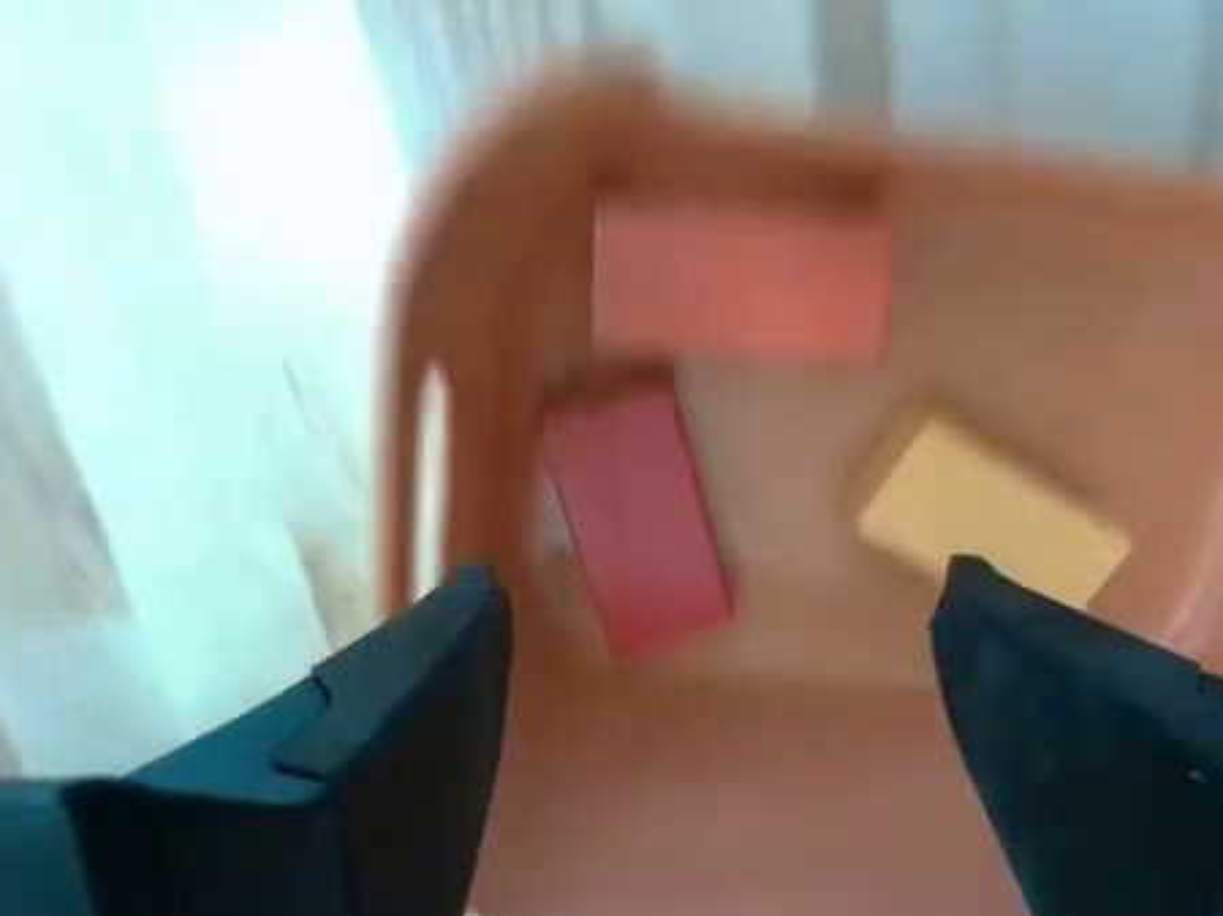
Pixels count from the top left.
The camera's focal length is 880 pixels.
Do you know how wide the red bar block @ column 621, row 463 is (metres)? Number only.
0.032
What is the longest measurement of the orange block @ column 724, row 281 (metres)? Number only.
0.062
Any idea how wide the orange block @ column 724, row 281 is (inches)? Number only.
1.2
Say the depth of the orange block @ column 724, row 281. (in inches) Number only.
7.2
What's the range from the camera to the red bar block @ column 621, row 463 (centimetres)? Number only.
19.7
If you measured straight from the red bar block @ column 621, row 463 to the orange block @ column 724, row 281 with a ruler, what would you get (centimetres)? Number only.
4.6
